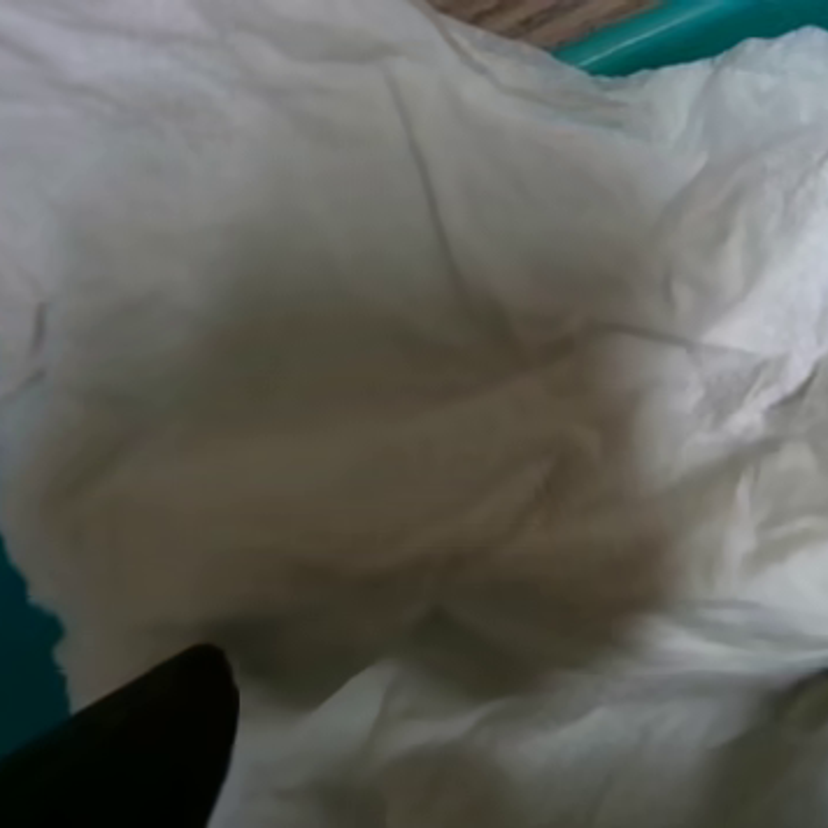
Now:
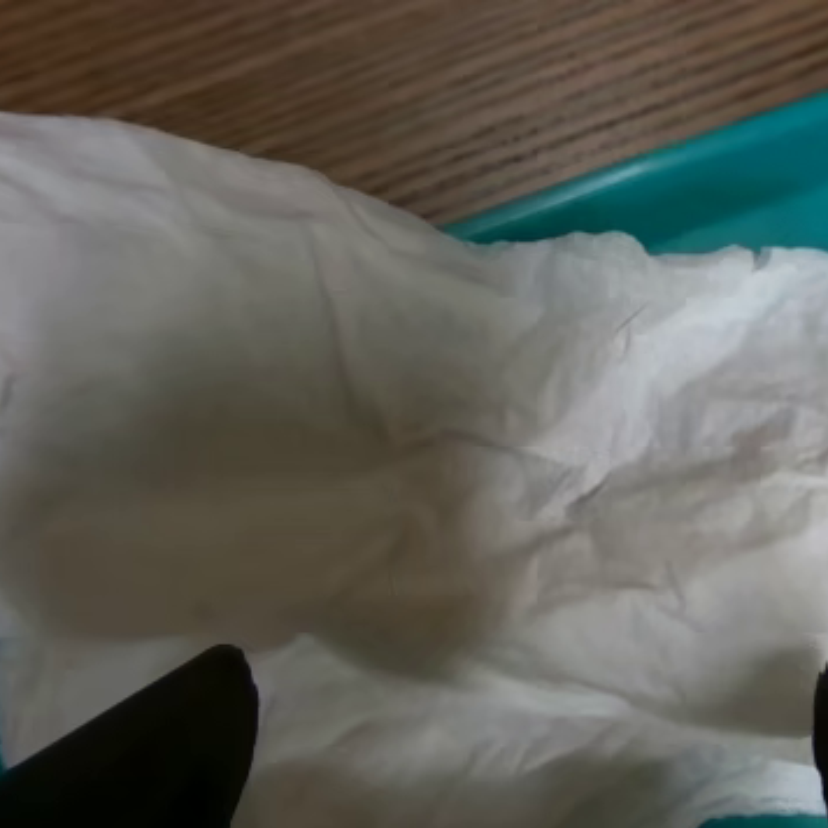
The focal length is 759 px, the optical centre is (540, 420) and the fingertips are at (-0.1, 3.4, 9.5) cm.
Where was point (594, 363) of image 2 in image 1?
[792, 210]
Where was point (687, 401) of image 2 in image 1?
out of view
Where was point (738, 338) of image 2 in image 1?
out of view
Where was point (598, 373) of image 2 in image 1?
[800, 222]
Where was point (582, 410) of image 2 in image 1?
[779, 277]
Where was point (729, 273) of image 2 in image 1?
out of view
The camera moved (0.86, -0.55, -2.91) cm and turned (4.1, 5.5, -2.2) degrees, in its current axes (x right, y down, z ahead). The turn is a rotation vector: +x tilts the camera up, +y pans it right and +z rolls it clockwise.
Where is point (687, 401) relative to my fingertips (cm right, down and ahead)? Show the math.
Same point in image 1: out of view, so can't triangulate
Estimated depth ≈ 11.3 cm
Right of the camera = (x - centre x) × depth / focal length = (687 - 540) × 11.3 / 759 = 2.2 cm
Down from the camera = (y - centre y) × depth / focal length = (401 - 420) × 11.3 / 759 = -0.3 cm
Offset = (right, down, depth) - fingertips = (2.2, -0.3, 11.3) - (-0.1, 3.4, 9.5) = (2.3, -3.7, 1.8) cm
Between the fingers? no
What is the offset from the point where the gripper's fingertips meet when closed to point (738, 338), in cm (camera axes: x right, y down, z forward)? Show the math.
Same point in image 1: out of view, so can't triangulate
Estimated depth ≈ 11.4 cm
Right of the camera = (x - centre x) × depth / focal length = (738 - 540) × 11.4 / 759 = 3.0 cm
Down from the camera = (y - centre y) × depth / focal length = (338 - 420) × 11.4 / 759 = -1.2 cm
Offset = (right, down, depth) - fingertips = (3.0, -1.2, 11.4) - (-0.1, 3.4, 9.5) = (3.1, -4.6, 1.9) cm
Between the fingers? no
